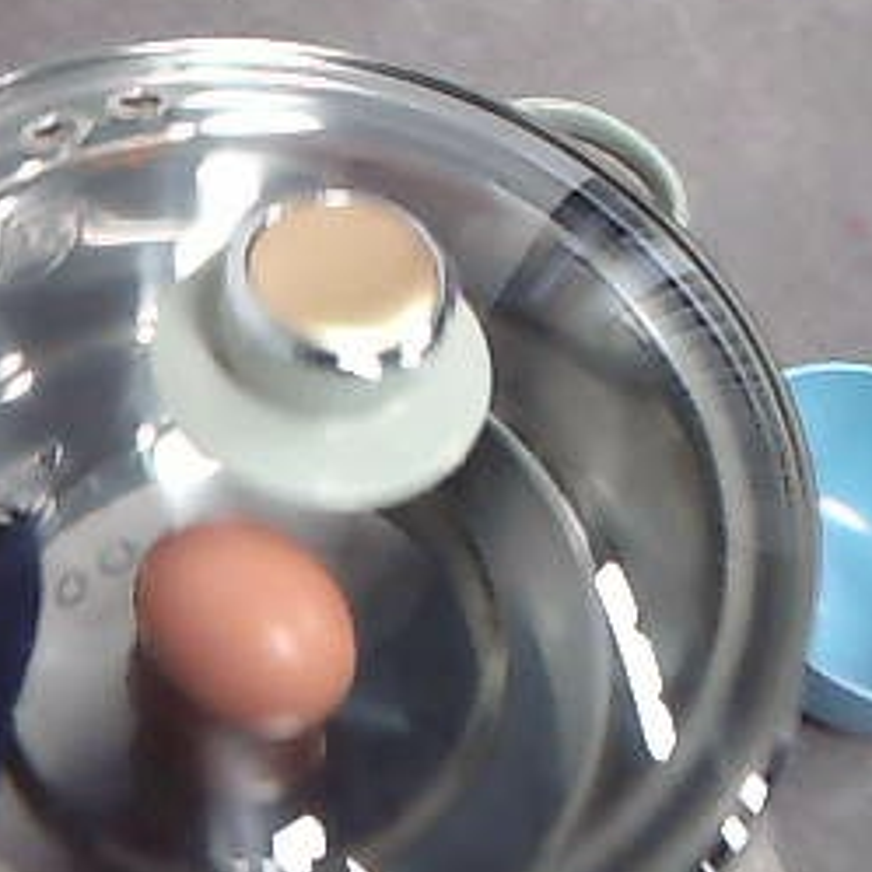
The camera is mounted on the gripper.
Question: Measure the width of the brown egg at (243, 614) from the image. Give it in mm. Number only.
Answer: 60

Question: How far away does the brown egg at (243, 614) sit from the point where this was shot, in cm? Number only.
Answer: 38.3

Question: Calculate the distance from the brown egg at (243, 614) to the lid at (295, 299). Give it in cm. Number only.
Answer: 11.2

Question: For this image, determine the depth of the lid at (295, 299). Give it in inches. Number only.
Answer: 12.1

